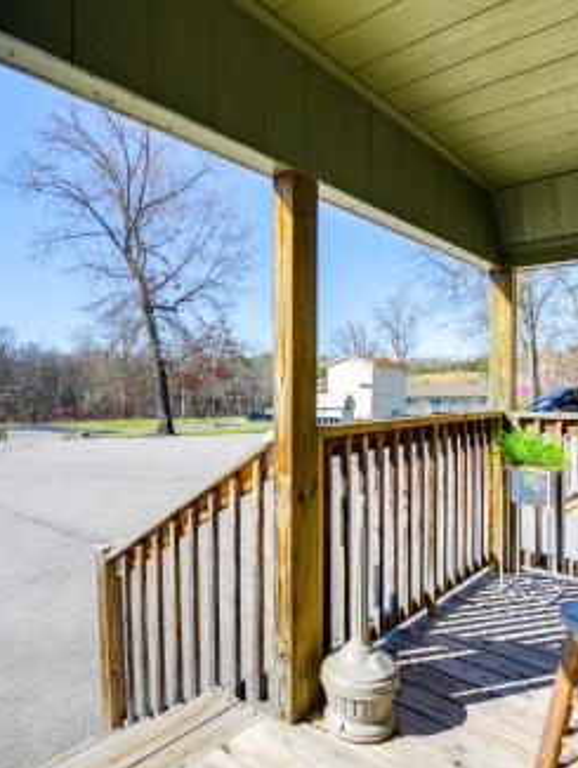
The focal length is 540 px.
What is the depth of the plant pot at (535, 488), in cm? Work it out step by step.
Edge pixels: (509, 486), (556, 486)
Physical size ≈ 25.2 cm
Size in pixels = 556 − 509 = 47 px
Distance = focal length × physical size ÷ size in pixels = 540 × 25.2 ÷ 47 = 289.5 cm
